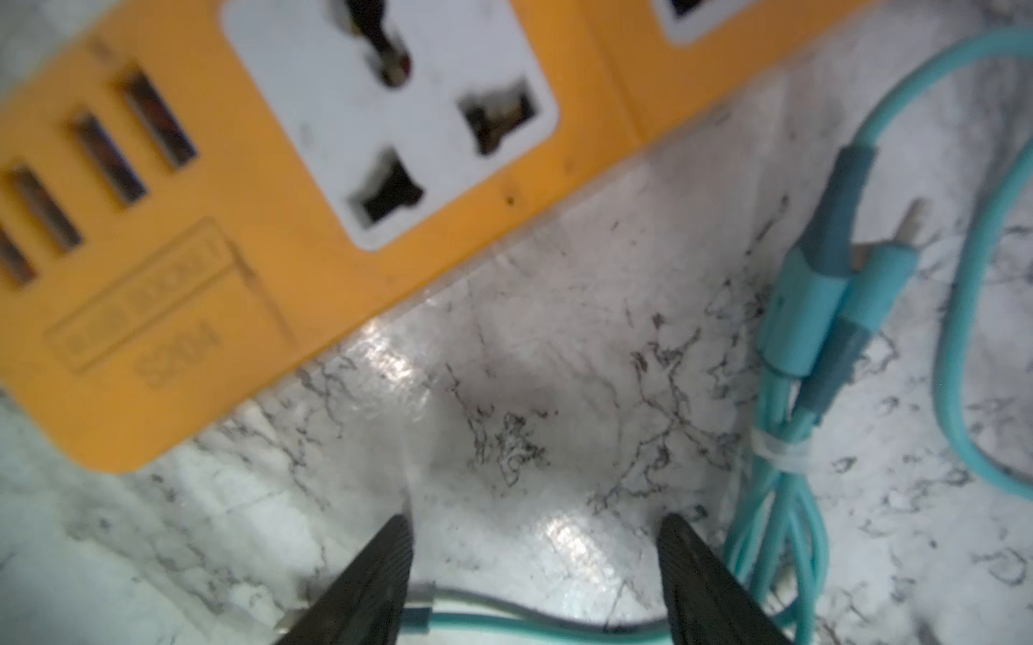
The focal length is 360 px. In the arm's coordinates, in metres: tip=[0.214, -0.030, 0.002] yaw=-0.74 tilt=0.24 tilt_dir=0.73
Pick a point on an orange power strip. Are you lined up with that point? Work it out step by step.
Orange power strip: pixel (313, 267)
Where the gripper would land: (527, 532)
Error right in the image ≈ -0.033 m
Error up in the image ≈ 0.066 m
Image right, in the arm's axes = (cos(yaw), sin(yaw)) = (cos(-0.74), sin(-0.74)) = (0.738, -0.674)
Image up, in the arm's axes = (-sin(yaw), cos(yaw)) = (0.674, 0.738)
Move = error right × image right + error up × image up = -0.033 × (0.738, -0.674) + 0.066 × (0.674, 0.738) = (0.020, 0.071) m
Target = tip + move = (0.214, -0.030) + (0.020, 0.071) = (0.234, 0.041) m
Distance to move = √(0.020² + 0.071²) = 0.074 m
Lined up (within 0.02 m)? 0.074 ≥ 0.02, so no
